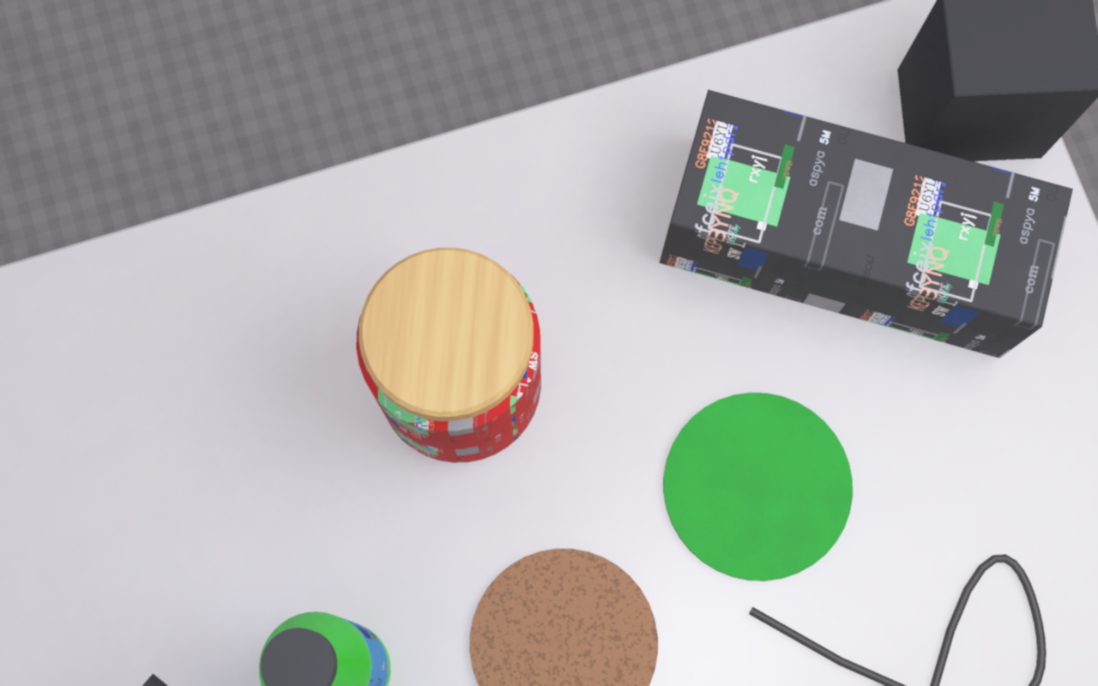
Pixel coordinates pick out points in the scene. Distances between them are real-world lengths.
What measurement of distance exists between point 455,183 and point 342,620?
10.39 inches

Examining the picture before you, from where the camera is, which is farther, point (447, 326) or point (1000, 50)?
point (1000, 50)

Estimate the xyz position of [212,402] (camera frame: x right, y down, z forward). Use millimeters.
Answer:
(-177, 31, 797)

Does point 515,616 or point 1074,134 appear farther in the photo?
point 1074,134

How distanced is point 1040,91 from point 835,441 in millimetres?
202

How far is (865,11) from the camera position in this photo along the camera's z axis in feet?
2.78

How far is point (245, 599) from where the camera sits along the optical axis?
0.77 m

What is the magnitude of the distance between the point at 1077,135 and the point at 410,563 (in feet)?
3.98

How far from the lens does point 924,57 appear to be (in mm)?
783

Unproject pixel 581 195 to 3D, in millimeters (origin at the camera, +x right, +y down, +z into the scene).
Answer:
(17, -80, 823)

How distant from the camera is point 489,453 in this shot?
0.77 meters

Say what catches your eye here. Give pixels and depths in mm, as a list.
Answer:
- coaster (757,486): 784 mm

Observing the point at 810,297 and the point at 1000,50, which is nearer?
the point at 1000,50

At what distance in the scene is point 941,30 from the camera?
749 millimetres

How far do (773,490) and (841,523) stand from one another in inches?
1.50

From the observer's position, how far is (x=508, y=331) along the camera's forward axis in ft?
2.23

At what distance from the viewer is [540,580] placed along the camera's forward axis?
2.535 feet

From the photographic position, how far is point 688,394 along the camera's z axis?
0.80 meters
